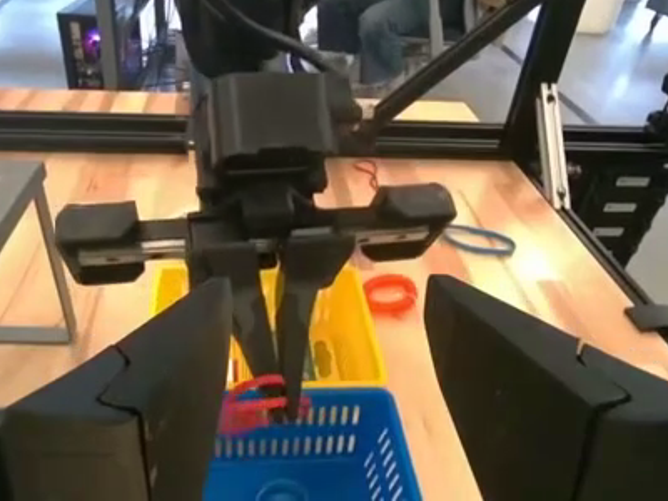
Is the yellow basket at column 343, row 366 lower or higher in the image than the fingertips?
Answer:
lower
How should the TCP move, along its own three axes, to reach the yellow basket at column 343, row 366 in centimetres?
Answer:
right 3.0 / down 18.8 / forward 23.1
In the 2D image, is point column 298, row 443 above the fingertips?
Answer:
no
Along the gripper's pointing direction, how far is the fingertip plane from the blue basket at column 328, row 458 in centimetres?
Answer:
17.2
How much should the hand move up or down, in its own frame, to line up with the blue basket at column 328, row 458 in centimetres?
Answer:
down 21.4
